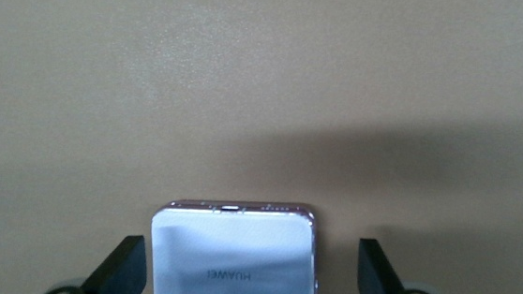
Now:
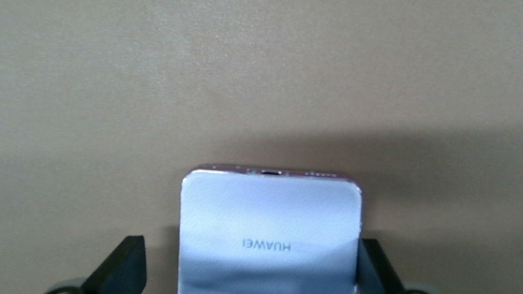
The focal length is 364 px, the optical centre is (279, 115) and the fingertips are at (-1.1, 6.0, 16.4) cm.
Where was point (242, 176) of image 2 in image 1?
[203, 213]
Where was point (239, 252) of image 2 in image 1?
[205, 282]
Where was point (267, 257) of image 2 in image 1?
[230, 284]
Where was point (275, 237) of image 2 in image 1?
[236, 267]
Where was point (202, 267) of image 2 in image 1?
out of view
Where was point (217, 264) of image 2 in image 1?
out of view
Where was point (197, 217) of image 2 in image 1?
[166, 251]
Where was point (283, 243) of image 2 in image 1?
[244, 273]
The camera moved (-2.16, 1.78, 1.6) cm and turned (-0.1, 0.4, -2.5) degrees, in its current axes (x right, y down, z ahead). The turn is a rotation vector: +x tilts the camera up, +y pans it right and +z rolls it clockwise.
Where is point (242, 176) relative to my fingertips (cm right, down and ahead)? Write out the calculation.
Same point in image 1: (203, 213)
Lens distortion: small
Corrected for the turn = (203, 213) rotated by (0.1, -0.4, 2.5) degrees = (196, 209)
Disparity in x = 196 - 242 = -46 px
Pixels from centre = 196 - 279 = -83 px
Depth = (focal length · move right - pixels from centre · move ahead) / disparity = (364 · (-2.16) - (-83) · 1.6) / (-46) = (-786.24 - (-132.8)) / (-46) = -653.44 / (-46) = 14.2 cm
Right of the camera = (x - centre x) · depth / focal length = (242 - 279) · 14.2 / 364 = -1.4 cm
Down from the camera = (y - centre y) · depth / focal length = (176 - 115) · 14.2 / 364 = 2.4 cm
Offset = (right, down, depth) - fingertips = (-1.4, 2.4, 14.2) - (-1.1, 6.0, 16.4) = (-0.3, -3.6, -2.2) cm
Is that point where the fingertips would close? no
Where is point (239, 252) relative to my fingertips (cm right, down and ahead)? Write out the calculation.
Same point in image 1: (205, 282)
Lens distortion: small
Corrected for the turn = (205, 282) rotated by (0.1, -0.4, 2.5) degrees = (195, 278)
Disparity in x = 195 - 239 = -44 px
Pixels from centre = 195 - 279 = -84 px
Depth = (focal length · move right - pixels from centre · move ahead) / disparity = (364 · (-2.16) - (-84) · 1.6) / (-44) = (-786.24 - (-134.4)) / (-44) = -651.84 / (-44) = 14.8 cm
Right of the camera = (x - centre x) · depth / focal length = (239 - 279) · 14.8 / 364 = -1.6 cm
Down from the camera = (y - centre y) · depth / focal length = (252 - 115) · 14.8 / 364 = 5.6 cm
Offset = (right, down, depth) - fingertips = (-1.6, 5.6, 14.8) - (-1.1, 6.0, 16.4) = (-0.5, -0.4, -1.6) cm
Is that point where the fingertips would close? yes
